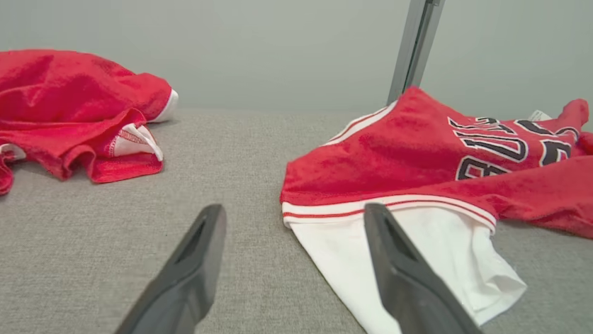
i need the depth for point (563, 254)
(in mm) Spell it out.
two hundred thirty-nine millimetres
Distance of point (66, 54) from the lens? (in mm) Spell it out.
three hundred nineteen millimetres
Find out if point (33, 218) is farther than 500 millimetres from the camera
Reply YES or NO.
NO
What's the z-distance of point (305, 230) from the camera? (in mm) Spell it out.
two hundred thirty-three millimetres
